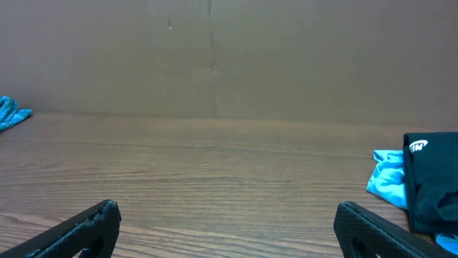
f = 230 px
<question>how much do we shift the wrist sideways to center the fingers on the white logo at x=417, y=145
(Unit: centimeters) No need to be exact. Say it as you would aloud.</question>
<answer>Right by twenty-nine centimetres</answer>
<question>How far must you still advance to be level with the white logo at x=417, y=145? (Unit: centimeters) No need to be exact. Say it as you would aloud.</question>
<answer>Twenty-four centimetres</answer>
